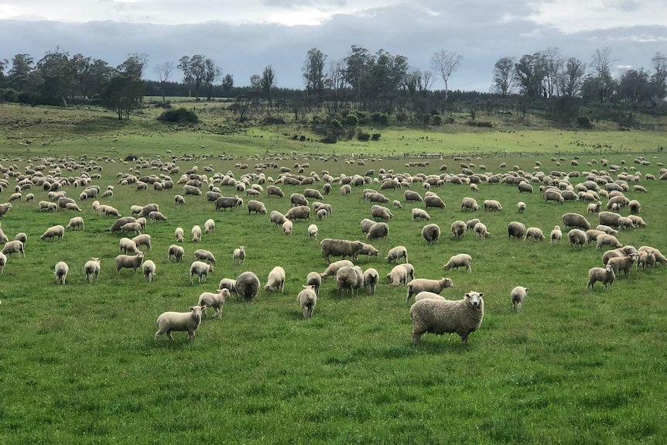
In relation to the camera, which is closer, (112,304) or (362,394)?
(362,394)

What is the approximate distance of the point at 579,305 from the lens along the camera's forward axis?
14625mm

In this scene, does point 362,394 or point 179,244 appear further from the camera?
point 179,244

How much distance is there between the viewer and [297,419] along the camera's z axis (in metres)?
8.50

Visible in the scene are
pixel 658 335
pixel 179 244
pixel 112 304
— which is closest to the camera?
pixel 658 335

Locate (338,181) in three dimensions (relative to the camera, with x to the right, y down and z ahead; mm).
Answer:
(403, -3282, 45219)

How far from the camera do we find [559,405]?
8.71m

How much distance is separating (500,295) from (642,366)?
564cm

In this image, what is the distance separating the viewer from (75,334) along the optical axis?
12.7 meters

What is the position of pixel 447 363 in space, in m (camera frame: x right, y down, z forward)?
(2.13, 2.63, 10.55)

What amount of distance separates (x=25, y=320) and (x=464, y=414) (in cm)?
1086

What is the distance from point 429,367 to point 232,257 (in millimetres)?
12159

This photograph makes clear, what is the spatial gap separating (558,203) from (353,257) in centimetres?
1905

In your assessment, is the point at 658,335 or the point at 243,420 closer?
the point at 243,420

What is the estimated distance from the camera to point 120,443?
25.9 ft

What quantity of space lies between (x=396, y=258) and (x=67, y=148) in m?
64.9

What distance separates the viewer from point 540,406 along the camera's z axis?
872 centimetres

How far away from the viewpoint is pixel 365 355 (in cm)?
1120

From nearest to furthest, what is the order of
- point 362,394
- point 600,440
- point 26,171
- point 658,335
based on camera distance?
point 600,440 → point 362,394 → point 658,335 → point 26,171

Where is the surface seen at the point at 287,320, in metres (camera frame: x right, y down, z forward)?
(-1.12, 2.38, 13.70)

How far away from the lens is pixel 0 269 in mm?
18422

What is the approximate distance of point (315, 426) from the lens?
8.26 meters

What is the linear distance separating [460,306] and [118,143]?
7486 centimetres
